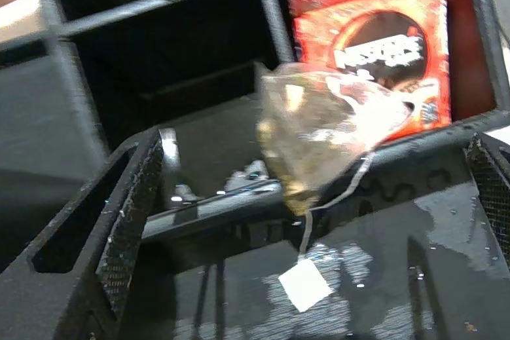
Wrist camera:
**Ignore everything else; how wide is the white tag?**
around 0.020 m

**At what distance from the camera does the divided box appear?**
around 0.166 m

**distance from camera to the white tag?**
around 0.216 m

